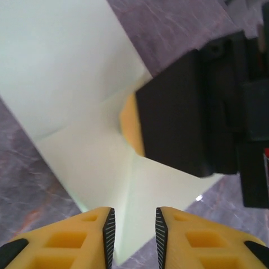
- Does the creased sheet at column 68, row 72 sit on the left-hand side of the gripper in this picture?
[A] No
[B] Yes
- B
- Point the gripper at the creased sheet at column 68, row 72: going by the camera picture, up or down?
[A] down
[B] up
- B
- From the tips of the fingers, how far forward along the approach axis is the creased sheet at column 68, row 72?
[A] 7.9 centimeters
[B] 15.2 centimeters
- A
